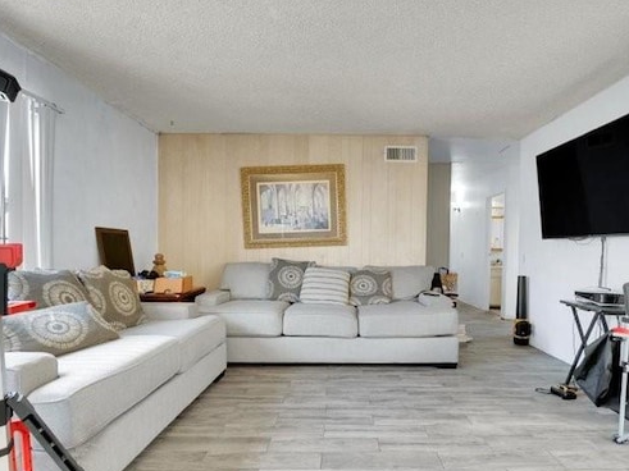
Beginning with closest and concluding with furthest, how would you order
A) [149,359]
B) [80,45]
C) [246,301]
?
1. [149,359]
2. [80,45]
3. [246,301]

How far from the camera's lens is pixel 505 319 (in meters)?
5.80

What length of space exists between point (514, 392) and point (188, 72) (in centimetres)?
335

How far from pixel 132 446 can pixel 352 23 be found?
8.11 feet

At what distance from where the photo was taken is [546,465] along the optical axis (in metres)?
1.82

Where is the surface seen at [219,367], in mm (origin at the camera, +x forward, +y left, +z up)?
(3177, 738, -1049)

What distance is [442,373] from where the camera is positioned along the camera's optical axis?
331 centimetres

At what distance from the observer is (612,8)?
2.10 metres

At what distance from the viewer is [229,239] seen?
186 inches

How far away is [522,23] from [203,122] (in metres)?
3.09

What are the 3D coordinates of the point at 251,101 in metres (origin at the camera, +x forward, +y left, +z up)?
(3.65, 0.53, 1.15)

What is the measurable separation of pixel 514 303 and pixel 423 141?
3.00m

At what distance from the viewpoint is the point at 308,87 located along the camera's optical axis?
10.8ft

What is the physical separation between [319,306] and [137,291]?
1.55 m

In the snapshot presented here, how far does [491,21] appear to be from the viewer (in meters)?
2.28

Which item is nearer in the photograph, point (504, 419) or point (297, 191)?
point (504, 419)

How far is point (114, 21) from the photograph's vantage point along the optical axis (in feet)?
8.10

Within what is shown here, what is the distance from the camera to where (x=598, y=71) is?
2.82 meters

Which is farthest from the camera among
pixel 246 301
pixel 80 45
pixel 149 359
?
pixel 246 301

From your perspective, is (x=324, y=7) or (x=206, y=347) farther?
(x=206, y=347)

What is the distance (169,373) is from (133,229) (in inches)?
91.6

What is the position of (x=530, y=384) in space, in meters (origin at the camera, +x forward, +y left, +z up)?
(2.98, -1.69, -1.17)
